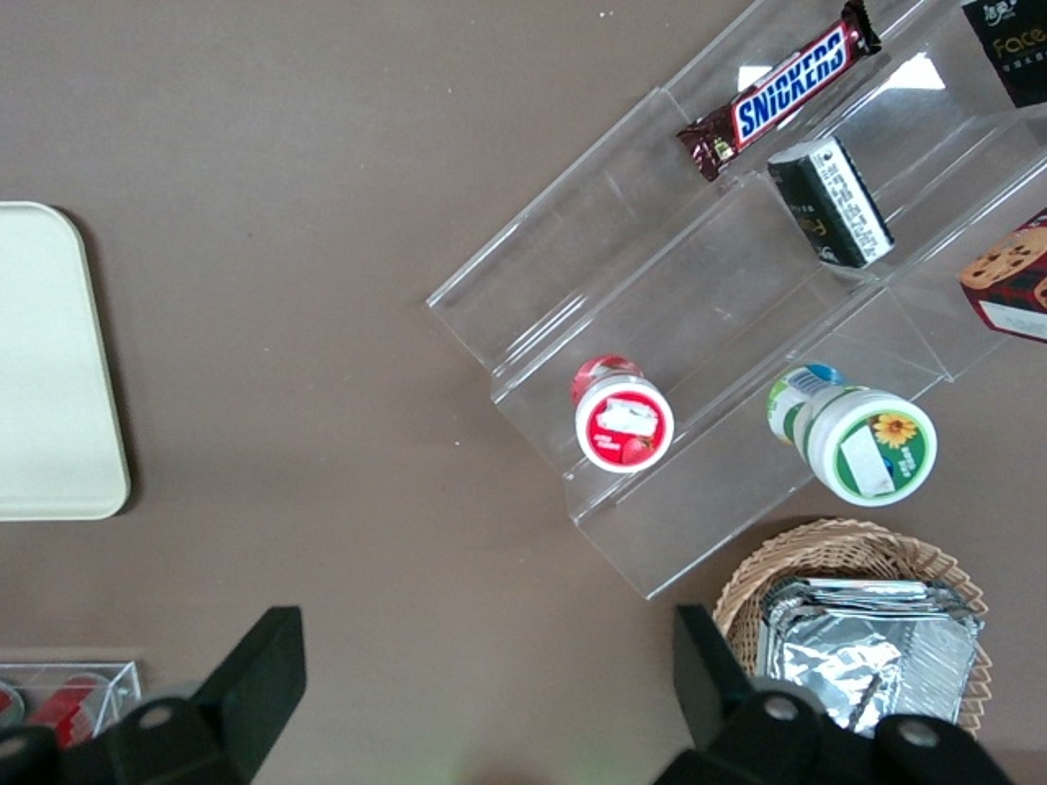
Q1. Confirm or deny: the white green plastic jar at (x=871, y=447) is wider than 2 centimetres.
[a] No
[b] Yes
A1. b

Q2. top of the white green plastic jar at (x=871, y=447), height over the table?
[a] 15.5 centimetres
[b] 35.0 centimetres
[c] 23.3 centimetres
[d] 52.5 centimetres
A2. c

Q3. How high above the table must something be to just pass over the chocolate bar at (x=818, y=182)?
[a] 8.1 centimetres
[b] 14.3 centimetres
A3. b

